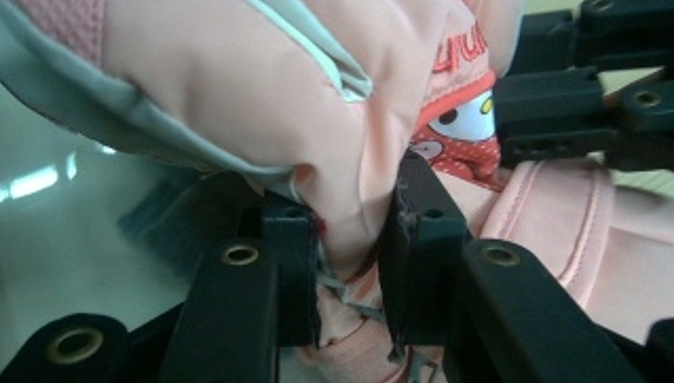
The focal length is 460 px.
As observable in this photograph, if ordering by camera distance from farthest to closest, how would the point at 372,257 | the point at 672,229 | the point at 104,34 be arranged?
the point at 672,229 > the point at 372,257 > the point at 104,34

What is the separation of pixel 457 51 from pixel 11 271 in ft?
0.514

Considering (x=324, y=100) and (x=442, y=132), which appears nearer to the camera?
(x=324, y=100)

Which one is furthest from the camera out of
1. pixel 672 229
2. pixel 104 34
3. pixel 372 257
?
pixel 672 229

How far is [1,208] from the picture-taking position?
0.152 meters

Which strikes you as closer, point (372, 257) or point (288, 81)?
point (288, 81)

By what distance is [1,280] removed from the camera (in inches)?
5.76

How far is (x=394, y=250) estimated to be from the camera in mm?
84

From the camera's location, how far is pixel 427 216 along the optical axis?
78mm

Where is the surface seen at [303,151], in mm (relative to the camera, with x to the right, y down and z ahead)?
(-6, -7, 77)

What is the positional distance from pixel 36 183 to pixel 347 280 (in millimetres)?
130

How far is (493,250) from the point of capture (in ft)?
0.241

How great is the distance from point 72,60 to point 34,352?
0.042 metres

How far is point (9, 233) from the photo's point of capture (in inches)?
5.96

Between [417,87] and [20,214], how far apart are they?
0.149 meters

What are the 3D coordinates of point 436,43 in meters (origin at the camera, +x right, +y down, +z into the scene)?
(0.018, -0.027, 0.083)

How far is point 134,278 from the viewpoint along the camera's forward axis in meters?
0.167

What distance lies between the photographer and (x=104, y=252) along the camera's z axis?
16.4 centimetres

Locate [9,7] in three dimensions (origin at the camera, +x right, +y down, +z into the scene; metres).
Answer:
(-0.050, -0.028, 0.064)

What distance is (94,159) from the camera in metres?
0.170
